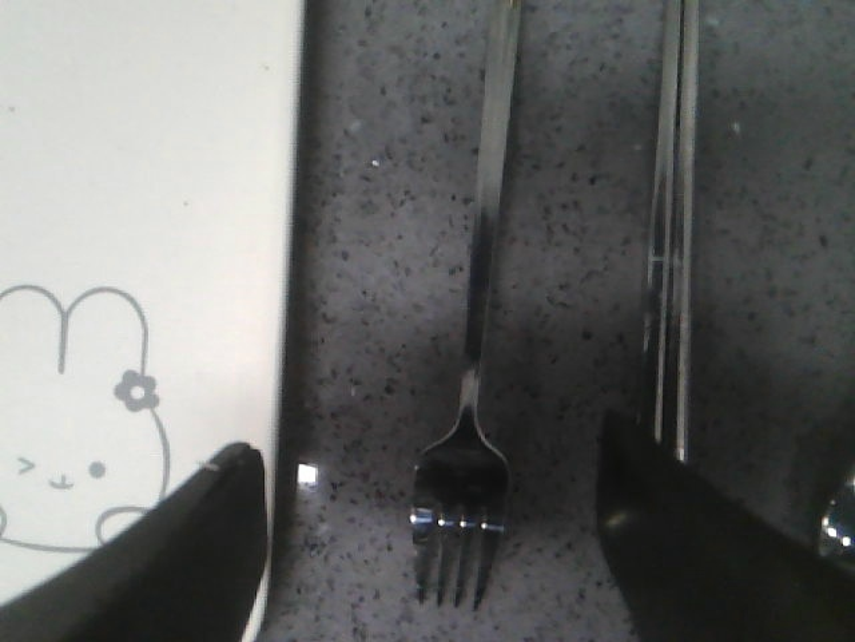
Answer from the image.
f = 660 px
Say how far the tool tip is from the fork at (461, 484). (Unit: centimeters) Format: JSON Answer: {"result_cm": 5.9}
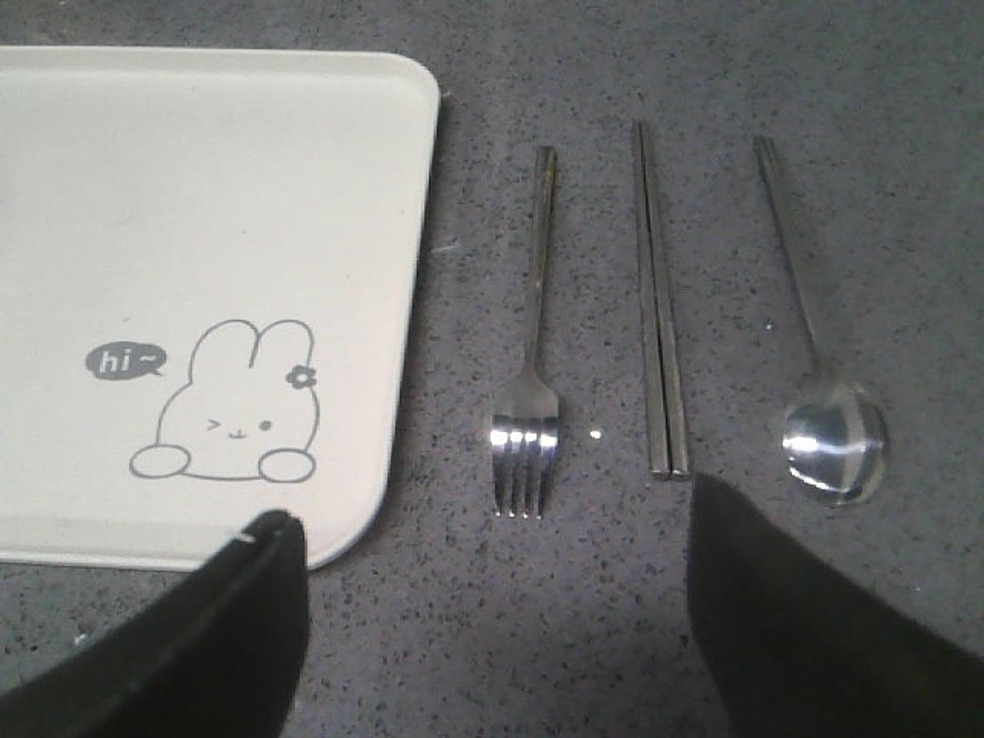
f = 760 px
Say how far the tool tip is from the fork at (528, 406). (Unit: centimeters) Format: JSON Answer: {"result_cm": 16.3}
